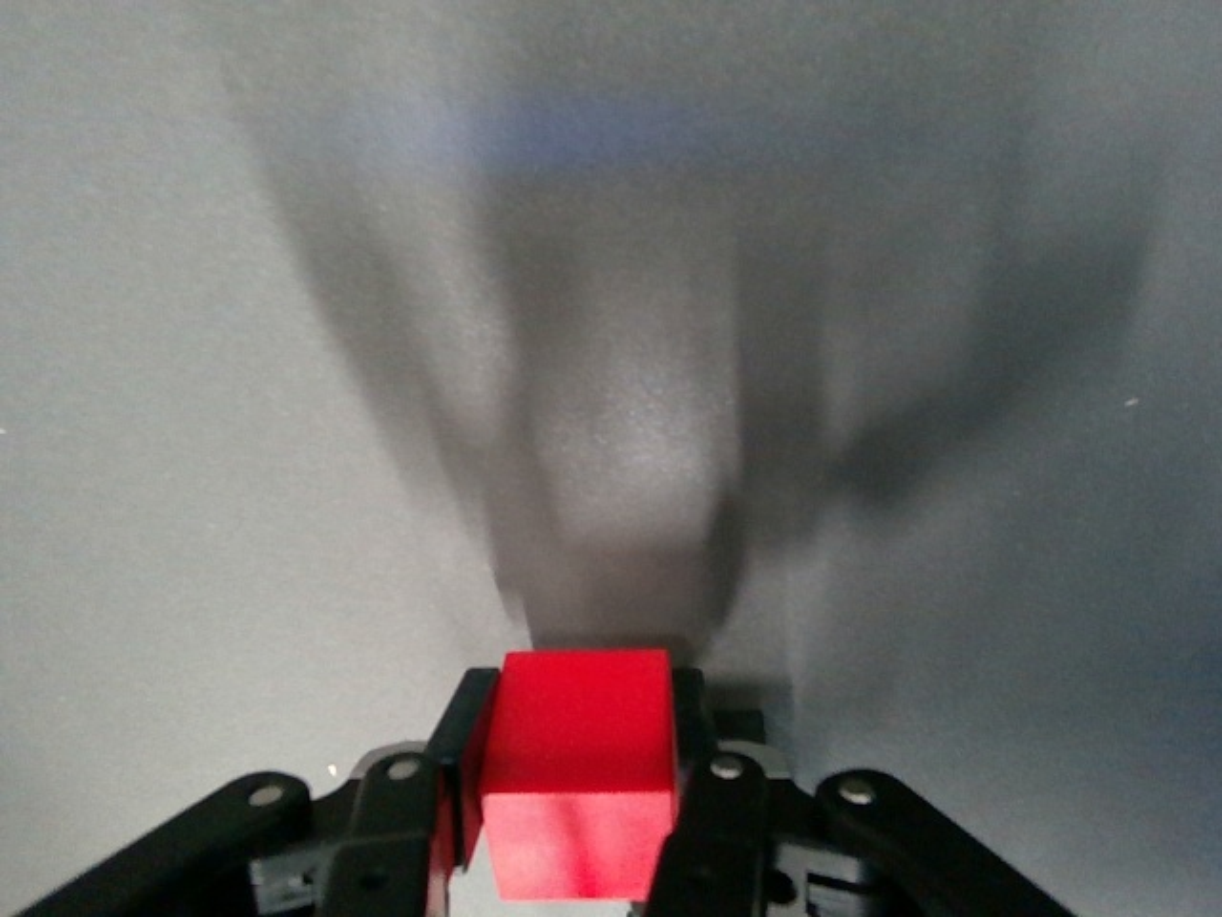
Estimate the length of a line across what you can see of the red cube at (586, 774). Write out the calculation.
Physical size ≈ 3.4 cm
Endpoints: (482, 774), (674, 774)
Apparent size = 674 − 482 = 192 px
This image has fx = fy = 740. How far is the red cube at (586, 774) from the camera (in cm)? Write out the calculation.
Depth = focal length × physical size / apparent size = 740 × 3.4 / 192 = 13.1 cm
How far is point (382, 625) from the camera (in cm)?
16.9
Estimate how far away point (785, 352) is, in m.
0.13
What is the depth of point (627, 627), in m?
0.17
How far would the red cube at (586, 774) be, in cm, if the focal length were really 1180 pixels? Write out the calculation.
Depth = focal length × physical size / apparent size = 1180 × 3.4 / 192 = 20.9 cm
